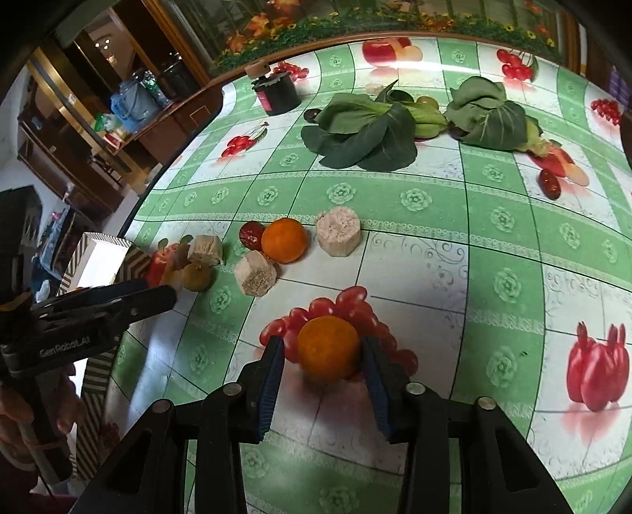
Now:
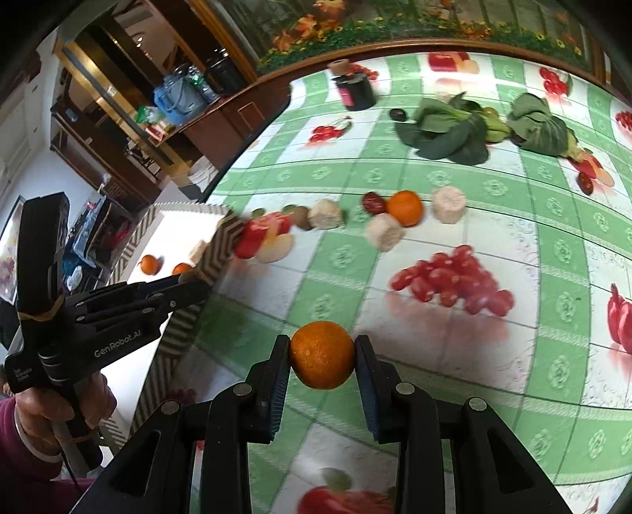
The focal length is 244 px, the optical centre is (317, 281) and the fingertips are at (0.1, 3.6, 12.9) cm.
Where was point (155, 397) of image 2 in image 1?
[90, 428]
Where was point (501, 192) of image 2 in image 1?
[422, 206]
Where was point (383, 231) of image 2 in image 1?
[247, 276]
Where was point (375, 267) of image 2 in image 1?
[248, 315]
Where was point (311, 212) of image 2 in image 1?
[189, 250]
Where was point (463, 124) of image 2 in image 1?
[381, 120]
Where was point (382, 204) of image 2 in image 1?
[256, 238]
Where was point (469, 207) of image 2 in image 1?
[372, 231]
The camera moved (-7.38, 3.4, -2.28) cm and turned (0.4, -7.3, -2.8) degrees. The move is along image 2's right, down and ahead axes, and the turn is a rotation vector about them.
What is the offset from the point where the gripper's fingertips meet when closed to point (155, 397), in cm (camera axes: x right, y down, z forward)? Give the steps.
Match in image 1: (90, 428)
Lens distortion: too large to triangulate
Depth ≈ 19.9 cm
Right of the camera ≈ -17.7 cm
Down from the camera ≈ 12.6 cm
From the fingertips = (right, down, depth) - fingertips = (-17.7, 12.6, 19.9) - (0.1, 3.6, 12.9) = (-17.8, 9.0, 7.0) cm
Is that point where the fingertips would close? no
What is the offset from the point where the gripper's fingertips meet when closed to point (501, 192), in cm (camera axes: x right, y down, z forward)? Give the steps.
Match in image 1: (422, 206)
Lens distortion: too large to triangulate
Depth ≈ 16.9 cm
Right of the camera ≈ 17.1 cm
Down from the camera ≈ -8.2 cm
From the fingertips = (right, down, depth) - fingertips = (17.1, -8.2, 16.9) - (0.1, 3.6, 12.9) = (17.0, -11.8, 4.0) cm
Is that point where the fingertips would close? no
